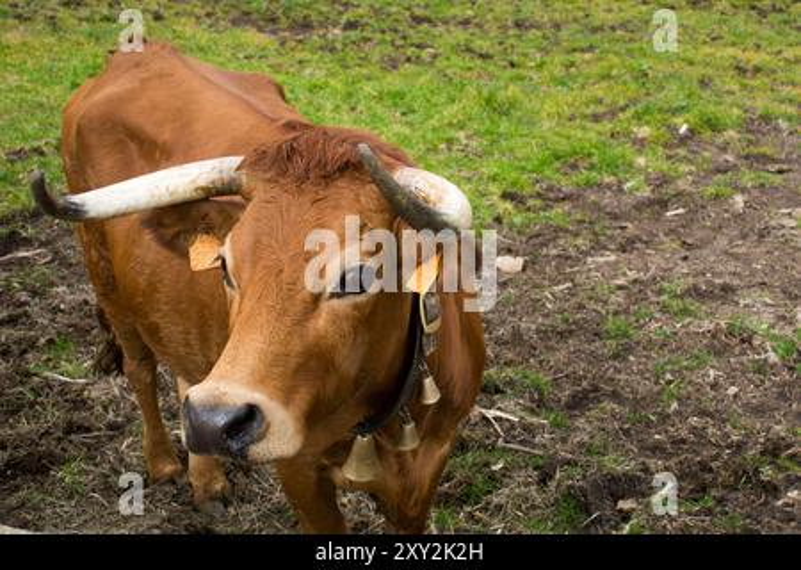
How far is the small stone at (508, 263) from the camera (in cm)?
684.8
